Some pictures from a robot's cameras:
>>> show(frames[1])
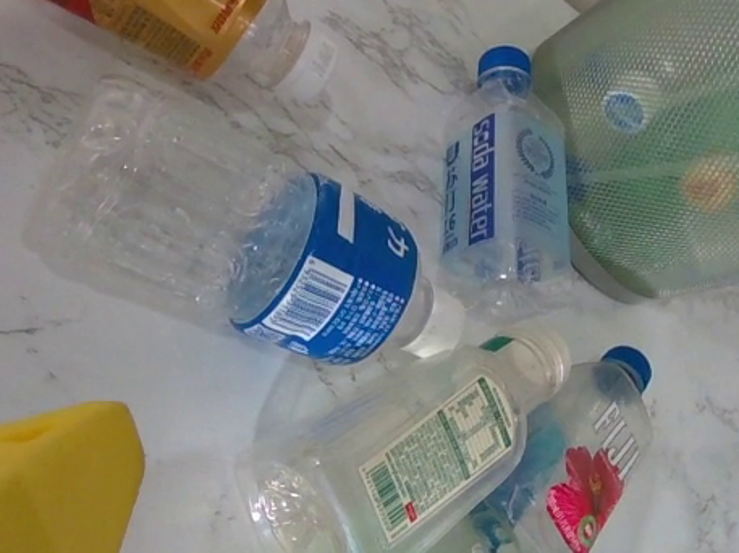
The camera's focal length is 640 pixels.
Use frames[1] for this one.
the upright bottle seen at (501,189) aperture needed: 6.6 cm
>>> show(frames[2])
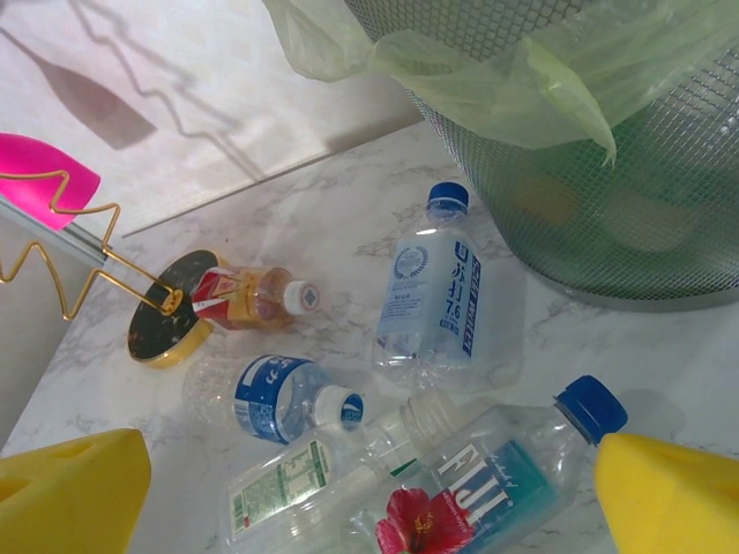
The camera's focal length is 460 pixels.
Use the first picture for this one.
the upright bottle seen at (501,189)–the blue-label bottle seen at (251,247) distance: 12.9 cm
